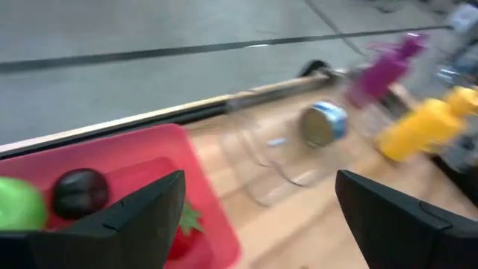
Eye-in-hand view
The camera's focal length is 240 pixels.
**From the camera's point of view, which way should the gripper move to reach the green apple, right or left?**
Left.

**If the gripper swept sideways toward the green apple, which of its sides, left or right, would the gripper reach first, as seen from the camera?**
Right.

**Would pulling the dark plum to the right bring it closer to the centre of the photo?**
Yes.

